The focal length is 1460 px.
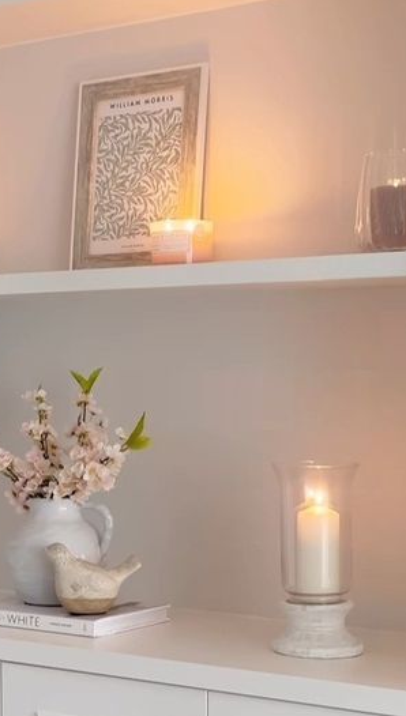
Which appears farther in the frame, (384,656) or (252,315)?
(252,315)

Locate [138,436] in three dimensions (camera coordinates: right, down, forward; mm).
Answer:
(-112, 136, 2513)

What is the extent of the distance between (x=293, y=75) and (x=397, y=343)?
51 centimetres

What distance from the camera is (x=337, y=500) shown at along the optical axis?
2.27 m

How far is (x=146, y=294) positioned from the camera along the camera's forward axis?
2705 millimetres

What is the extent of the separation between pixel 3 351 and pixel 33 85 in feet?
1.74

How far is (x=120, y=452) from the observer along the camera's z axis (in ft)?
8.25

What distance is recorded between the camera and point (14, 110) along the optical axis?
9.67 feet

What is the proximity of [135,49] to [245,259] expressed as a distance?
19.1 inches

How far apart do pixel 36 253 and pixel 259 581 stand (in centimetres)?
80

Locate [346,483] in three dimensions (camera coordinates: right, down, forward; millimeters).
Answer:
(224, 197, 2280)

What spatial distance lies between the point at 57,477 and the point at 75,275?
353 millimetres

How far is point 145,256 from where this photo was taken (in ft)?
8.83

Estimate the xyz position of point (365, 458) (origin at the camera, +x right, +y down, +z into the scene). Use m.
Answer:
(0.28, 0.17, 2.50)

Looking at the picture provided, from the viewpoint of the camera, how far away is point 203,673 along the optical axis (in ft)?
7.05

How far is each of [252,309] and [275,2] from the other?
533 millimetres

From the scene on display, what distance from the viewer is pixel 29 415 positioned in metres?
2.90

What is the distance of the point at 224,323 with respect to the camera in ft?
8.71

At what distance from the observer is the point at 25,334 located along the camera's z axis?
2.91 metres
